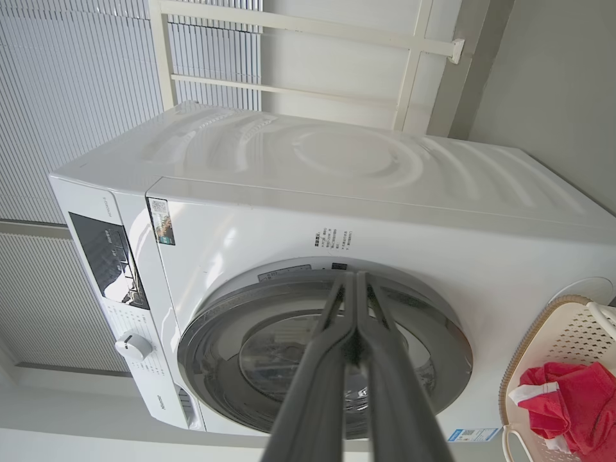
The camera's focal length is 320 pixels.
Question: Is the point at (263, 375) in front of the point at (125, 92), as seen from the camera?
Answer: Yes.

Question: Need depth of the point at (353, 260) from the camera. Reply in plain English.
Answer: From where the picture was taken, the point at (353, 260) is about 41.6 cm away.

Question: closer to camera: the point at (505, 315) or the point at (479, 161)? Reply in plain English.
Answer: Of the point at (479, 161) and the point at (505, 315), the one nearer the lens is the point at (505, 315).

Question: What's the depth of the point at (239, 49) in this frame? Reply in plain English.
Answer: The camera's distance to the point at (239, 49) comes out to 110.6 cm.

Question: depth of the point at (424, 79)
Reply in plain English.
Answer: In camera coordinates, the point at (424, 79) has a depth of 107.8 cm.

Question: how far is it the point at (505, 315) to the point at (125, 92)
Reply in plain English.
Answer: distance from the point at (505, 315) to the point at (125, 92) is roughly 141.3 cm

